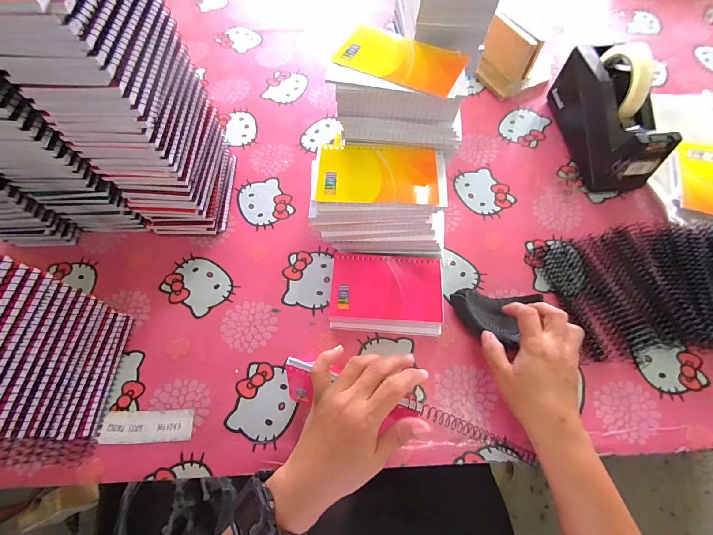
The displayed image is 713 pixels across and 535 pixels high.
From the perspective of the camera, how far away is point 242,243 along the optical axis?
0.46m

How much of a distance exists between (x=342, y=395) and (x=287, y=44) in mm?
657

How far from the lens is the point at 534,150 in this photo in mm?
524

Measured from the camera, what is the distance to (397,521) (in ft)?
1.24

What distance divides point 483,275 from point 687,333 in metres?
0.23

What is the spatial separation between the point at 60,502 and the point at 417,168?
950mm

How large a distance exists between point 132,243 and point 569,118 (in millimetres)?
662

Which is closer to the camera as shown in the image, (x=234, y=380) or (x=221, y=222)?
(x=234, y=380)

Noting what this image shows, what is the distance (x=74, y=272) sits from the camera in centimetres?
44.4

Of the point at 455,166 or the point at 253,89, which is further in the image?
the point at 253,89

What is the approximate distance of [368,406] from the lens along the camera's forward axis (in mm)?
274

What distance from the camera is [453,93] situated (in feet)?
1.08

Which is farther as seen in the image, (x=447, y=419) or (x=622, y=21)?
(x=622, y=21)

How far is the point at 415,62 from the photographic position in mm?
351

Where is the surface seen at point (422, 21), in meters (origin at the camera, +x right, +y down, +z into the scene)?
(0.071, -0.262, 0.357)

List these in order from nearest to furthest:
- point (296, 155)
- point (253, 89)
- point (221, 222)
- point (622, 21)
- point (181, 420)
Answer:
point (181, 420) < point (221, 222) < point (296, 155) < point (253, 89) < point (622, 21)

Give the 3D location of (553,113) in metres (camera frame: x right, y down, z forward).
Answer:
(0.322, -0.251, 0.548)

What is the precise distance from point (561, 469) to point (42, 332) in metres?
0.47

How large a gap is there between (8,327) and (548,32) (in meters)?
0.91

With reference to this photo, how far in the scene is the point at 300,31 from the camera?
2.214 feet

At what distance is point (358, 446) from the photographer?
0.867 ft

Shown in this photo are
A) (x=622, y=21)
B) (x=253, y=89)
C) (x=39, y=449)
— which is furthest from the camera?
(x=622, y=21)

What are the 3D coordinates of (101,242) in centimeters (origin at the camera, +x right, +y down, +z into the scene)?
(-35.4, -3.5, 46.6)
